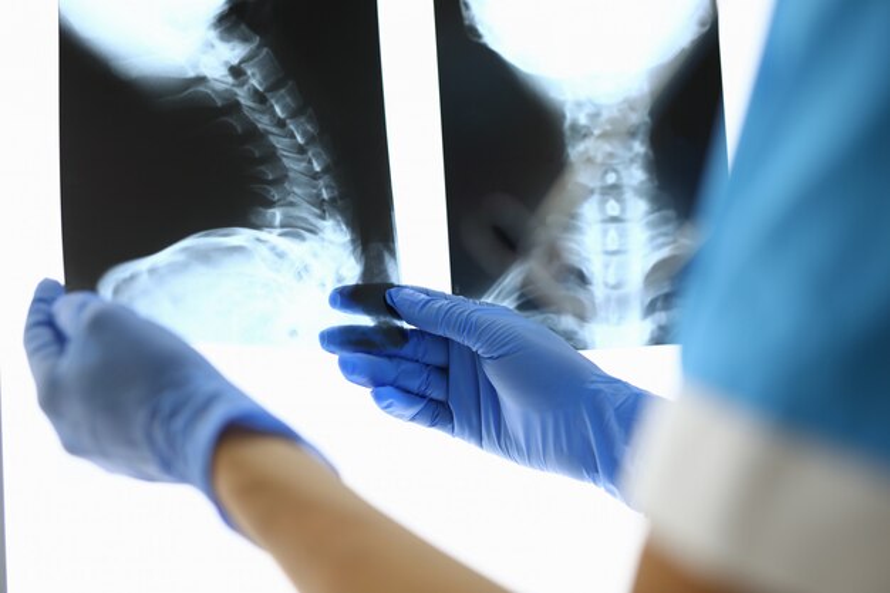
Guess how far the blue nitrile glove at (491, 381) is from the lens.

The blue nitrile glove at (491, 381) sits about 76.1 cm away.

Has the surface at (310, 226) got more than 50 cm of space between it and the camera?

Yes

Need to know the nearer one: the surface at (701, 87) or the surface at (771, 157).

The nearer one is the surface at (771, 157).

